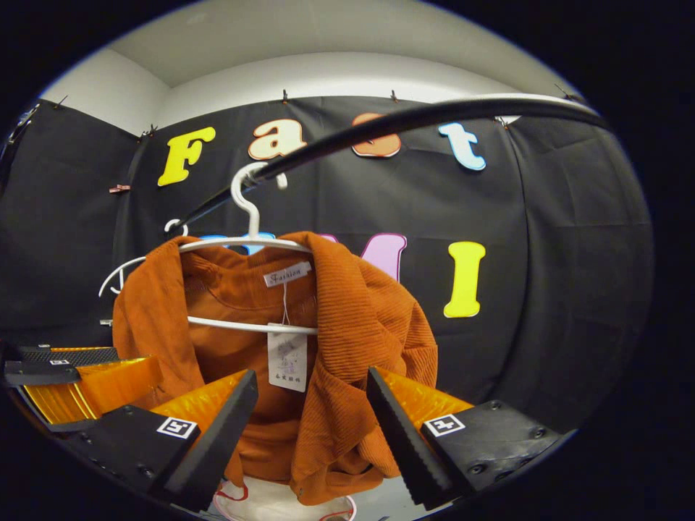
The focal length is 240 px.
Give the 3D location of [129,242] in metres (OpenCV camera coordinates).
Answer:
(-0.939, -0.100, 0.673)

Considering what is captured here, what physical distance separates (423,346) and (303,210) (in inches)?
25.75

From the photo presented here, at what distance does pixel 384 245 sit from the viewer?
2.478 feet

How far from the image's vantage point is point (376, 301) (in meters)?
0.219

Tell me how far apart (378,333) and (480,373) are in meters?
0.871

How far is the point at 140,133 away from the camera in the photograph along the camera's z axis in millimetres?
729

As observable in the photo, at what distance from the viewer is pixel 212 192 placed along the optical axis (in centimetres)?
73.6

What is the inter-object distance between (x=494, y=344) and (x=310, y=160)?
0.964 m

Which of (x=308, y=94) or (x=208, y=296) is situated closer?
(x=208, y=296)

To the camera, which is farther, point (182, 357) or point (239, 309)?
point (239, 309)

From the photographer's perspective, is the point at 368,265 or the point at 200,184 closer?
the point at 368,265

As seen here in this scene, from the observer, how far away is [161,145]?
2.326 ft

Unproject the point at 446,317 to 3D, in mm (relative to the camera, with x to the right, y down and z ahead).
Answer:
(351, 218, 735)

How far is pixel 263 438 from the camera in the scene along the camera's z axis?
0.232 m

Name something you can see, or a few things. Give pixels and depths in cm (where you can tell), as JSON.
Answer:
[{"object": "rust-orange corduroy jacket", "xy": [344, 339], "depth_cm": 18.7}, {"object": "black rail", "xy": [410, 119], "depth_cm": 11.9}, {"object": "empty white hanger", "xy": [110, 278]}, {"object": "white hamper", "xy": [272, 503]}]

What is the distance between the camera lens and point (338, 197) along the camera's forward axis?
2.523ft

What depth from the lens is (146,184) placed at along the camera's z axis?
69.1cm

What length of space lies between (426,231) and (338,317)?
65.9 cm
